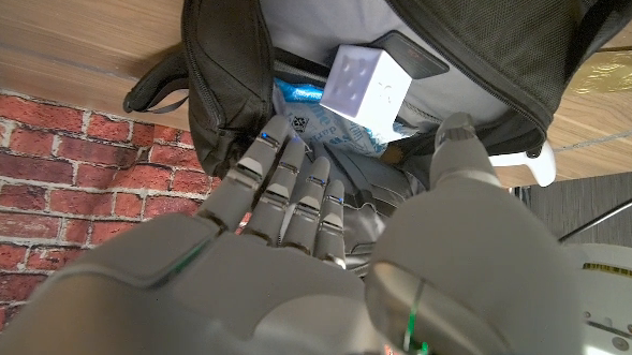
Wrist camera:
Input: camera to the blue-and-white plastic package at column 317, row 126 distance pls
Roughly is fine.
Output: 33 cm
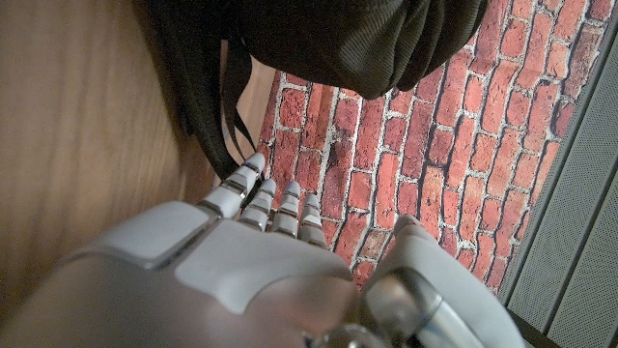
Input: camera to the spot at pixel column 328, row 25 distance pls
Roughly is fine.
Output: 11 cm
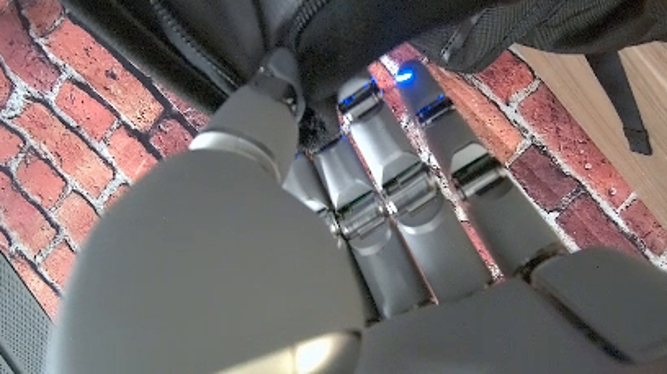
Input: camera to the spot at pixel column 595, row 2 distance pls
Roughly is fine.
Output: 17 cm
